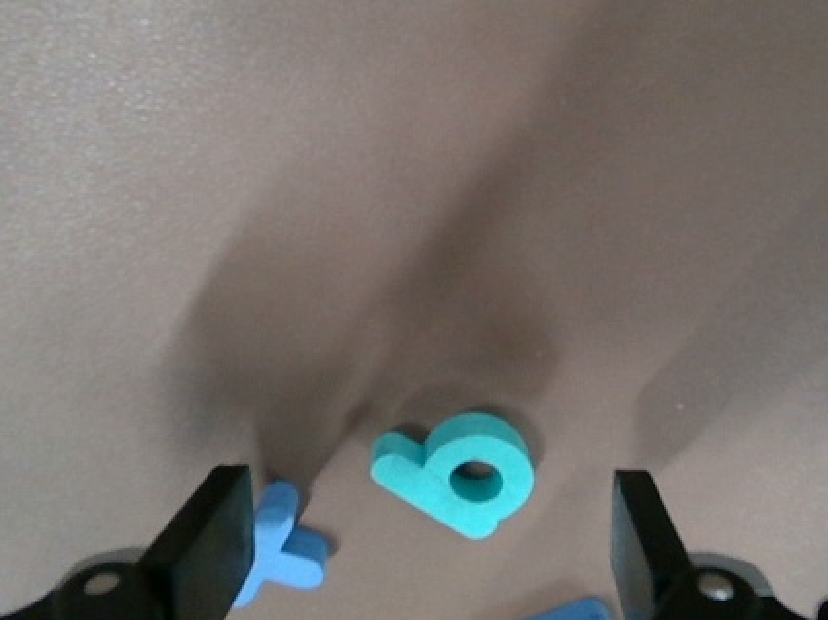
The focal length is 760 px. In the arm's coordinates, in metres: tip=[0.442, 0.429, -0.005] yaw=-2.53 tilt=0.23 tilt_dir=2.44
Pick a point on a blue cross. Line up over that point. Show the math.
Blue cross: at (279, 542)
Going straight down, the gripper lands at: (438, 498)
Offset right in the picture ≈ -0.034 m
Offset up in the picture ≈ -0.007 m
Picture right, in the arm's axes = (cos(yaw), sin(yaw)) = (cos(-2.53), sin(-2.53)) = (-0.819, -0.574)
Picture up, in the arm's axes = (-sin(yaw), cos(yaw)) = (0.574, -0.819)
Move = offset right · picture right + offset up · picture up = -0.034 · (-0.819, -0.574) + (-0.007) · (0.574, -0.819) = (0.024, 0.025) m
Target = tip + move = (0.442, 0.429) + (0.024, 0.025) = (0.466, 0.454) m
Length of the move = √(0.024² + 0.025²) = 0.035 m
Lined up before the move (within 0.02 m)? 0.035 ≥ 0.02, so no
